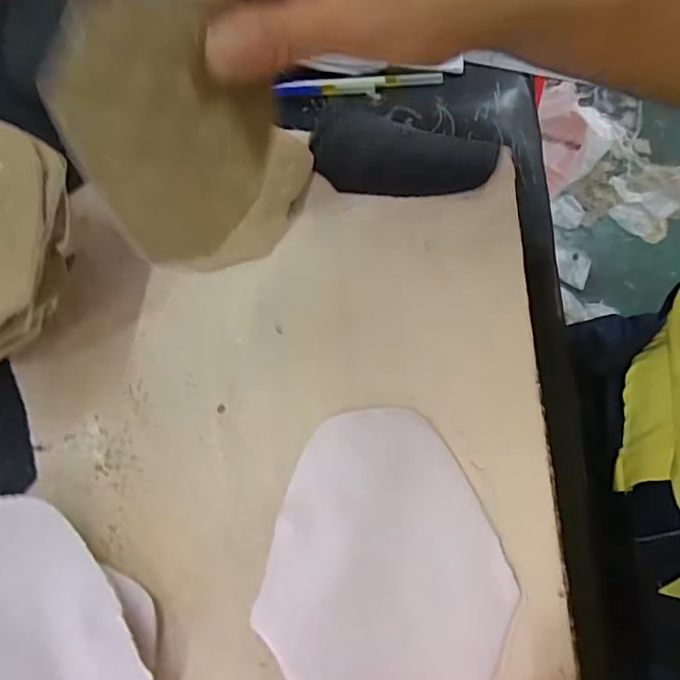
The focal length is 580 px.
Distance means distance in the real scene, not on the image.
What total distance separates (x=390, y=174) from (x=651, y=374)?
195mm

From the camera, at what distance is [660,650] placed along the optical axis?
0.288 m

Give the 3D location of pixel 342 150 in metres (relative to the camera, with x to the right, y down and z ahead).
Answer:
(0.002, -0.104, 0.318)

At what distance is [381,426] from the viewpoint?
0.233m

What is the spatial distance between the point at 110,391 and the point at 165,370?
2.3 centimetres

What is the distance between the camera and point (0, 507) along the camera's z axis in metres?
0.201

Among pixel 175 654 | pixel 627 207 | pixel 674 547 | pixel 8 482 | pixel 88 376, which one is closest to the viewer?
pixel 175 654

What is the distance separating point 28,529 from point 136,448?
4.6 cm

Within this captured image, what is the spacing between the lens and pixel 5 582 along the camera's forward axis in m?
0.190

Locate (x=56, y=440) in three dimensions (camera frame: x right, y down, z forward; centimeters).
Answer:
(-11.3, 4.0, 23.3)

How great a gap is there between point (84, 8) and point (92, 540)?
0.175 meters

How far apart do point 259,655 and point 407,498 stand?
7.4cm

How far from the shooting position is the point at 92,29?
176 mm

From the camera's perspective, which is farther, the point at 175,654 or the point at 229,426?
the point at 229,426

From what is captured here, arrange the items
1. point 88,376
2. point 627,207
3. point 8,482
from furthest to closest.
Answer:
point 627,207
point 88,376
point 8,482

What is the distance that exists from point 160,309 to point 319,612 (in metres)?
0.146

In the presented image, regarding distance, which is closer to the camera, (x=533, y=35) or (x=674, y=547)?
(x=533, y=35)

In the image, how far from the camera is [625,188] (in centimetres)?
146.1

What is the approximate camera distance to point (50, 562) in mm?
196

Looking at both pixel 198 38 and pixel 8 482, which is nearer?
pixel 198 38

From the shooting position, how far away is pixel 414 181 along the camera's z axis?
31.2cm

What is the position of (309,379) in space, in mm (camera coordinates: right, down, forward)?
(-13, 17, 248)

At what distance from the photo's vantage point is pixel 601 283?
1263 mm
